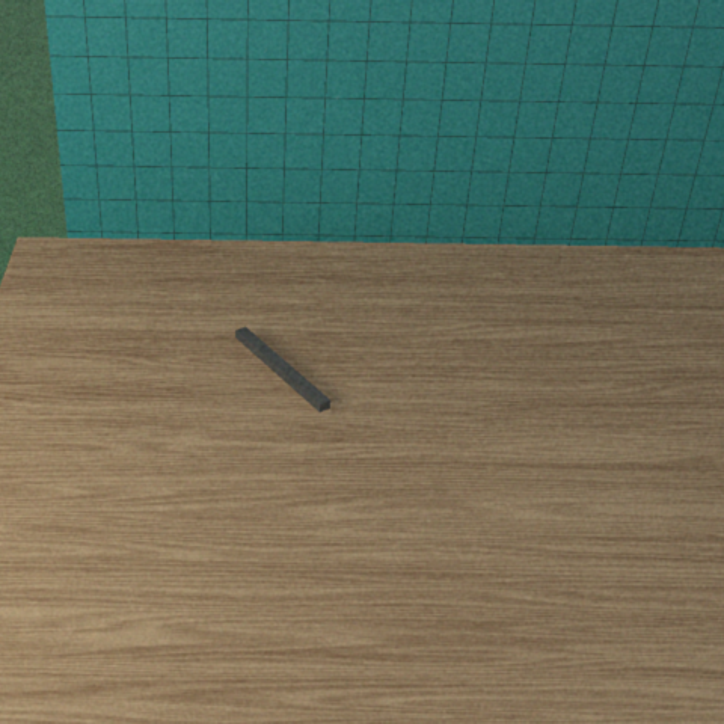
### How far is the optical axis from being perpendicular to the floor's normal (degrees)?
35 degrees.

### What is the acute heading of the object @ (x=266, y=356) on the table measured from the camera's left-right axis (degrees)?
52 degrees.

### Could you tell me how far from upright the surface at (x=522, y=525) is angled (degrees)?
90 degrees.

